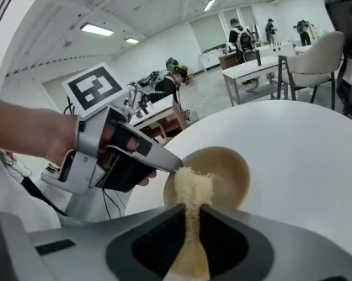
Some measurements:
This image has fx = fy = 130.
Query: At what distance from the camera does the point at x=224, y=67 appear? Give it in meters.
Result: 2.937m.
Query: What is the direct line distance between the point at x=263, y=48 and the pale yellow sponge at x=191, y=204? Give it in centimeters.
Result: 466.5cm.
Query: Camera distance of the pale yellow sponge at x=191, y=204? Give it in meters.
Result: 0.104m.
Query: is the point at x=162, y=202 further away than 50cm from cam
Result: No.
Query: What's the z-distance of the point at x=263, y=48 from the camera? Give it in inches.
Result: 109.2in.
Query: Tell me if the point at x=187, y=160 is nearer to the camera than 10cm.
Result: No.
